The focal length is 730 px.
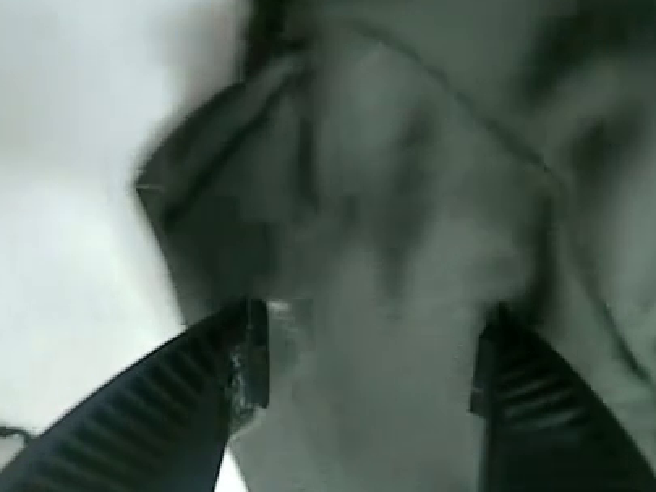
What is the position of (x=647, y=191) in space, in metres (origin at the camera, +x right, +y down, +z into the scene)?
(0.057, -0.010, 0.133)

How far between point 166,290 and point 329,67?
0.061m

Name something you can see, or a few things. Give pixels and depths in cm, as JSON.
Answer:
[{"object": "shirt", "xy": [421, 190], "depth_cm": 13.6}]

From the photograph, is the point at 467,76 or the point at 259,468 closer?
the point at 467,76

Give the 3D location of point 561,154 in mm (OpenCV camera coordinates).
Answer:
(43, -17, 136)

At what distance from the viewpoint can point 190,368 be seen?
0.369ft

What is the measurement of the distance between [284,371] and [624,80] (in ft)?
0.289

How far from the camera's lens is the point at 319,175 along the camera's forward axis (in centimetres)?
13.6

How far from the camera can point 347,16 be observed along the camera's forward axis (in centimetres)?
12.4

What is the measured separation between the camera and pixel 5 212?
0.482ft

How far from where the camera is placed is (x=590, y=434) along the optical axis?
98mm

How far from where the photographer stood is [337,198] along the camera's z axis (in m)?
0.138

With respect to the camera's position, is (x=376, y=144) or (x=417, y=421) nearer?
(x=376, y=144)

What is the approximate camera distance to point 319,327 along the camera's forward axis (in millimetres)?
153

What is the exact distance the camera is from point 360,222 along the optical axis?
141 millimetres

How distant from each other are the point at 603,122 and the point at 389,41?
0.133ft

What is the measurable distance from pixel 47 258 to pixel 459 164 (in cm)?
8.7
